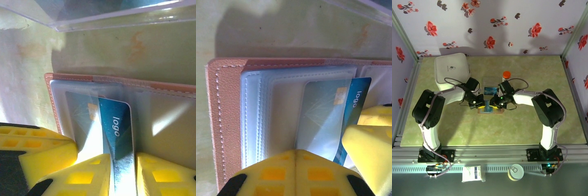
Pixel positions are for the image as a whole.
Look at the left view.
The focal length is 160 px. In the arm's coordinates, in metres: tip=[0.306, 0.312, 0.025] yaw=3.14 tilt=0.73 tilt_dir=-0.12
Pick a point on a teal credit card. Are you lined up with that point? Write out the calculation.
Teal credit card: pixel (116, 122)
Spot straight below the gripper: (122, 160)
Offset right in the picture ≈ -0.002 m
Offset up in the picture ≈ 0.026 m
Picture right, in the arm's axes = (cos(yaw), sin(yaw)) = (cos(3.14), sin(3.14)) = (-1.000, 0.002)
Picture up, in the arm's axes = (-sin(yaw), cos(yaw)) = (-0.002, -1.000)
Move = offset right × picture right + offset up × picture up = -0.002 × (-1.000, 0.002) + 0.026 × (-0.002, -1.000) = (0.002, -0.026) m
New position = tip + move = (0.306, 0.312) + (0.002, -0.026) = (0.308, 0.286) m
Distance to move = √(0.002² + (-0.026)²) = 0.026 m
Lined up (within 0.02 m)? 0.026 ≥ 0.02, so no
